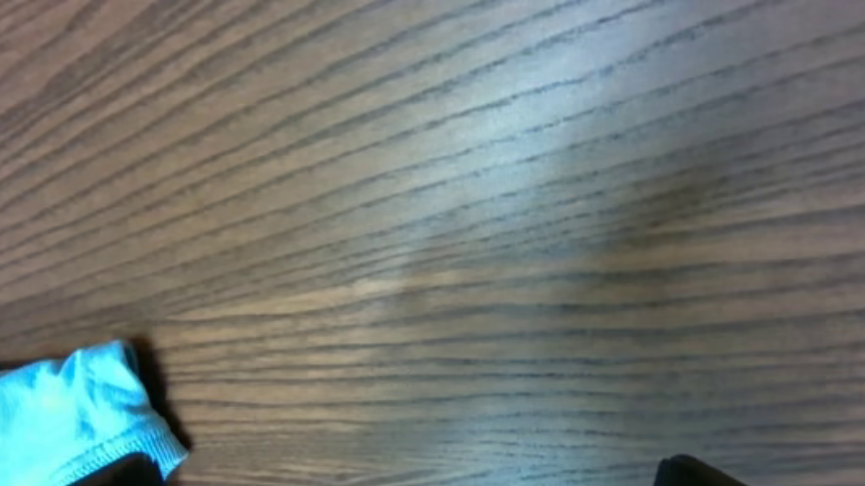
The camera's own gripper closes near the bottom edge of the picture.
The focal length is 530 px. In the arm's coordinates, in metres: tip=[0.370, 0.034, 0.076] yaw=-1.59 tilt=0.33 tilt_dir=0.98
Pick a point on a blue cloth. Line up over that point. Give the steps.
Blue cloth: at (7, 434)
Spot straight below the gripper: (480, 333)
Offset right in the image ≈ -0.179 m
Offset up in the image ≈ -0.049 m
Image right, in the arm's axes = (cos(yaw), sin(yaw)) = (cos(-1.59), sin(-1.59)) = (-0.019, -1.000)
Image up, in the arm's axes = (-sin(yaw), cos(yaw)) = (1.000, -0.019)
Move = offset right * image right + offset up * image up = -0.179 * (-0.019, -1.000) + (-0.049) * (1.000, -0.019) = (-0.046, 0.180) m
Goal = tip + move = (0.370, 0.034) + (-0.046, 0.180) = (0.324, 0.214) m
Distance to move = sqrt((-0.046)^2 + 0.180^2) = 0.186 m
Lined up already (within 0.02 m)? 0.186 >= 0.02, so no
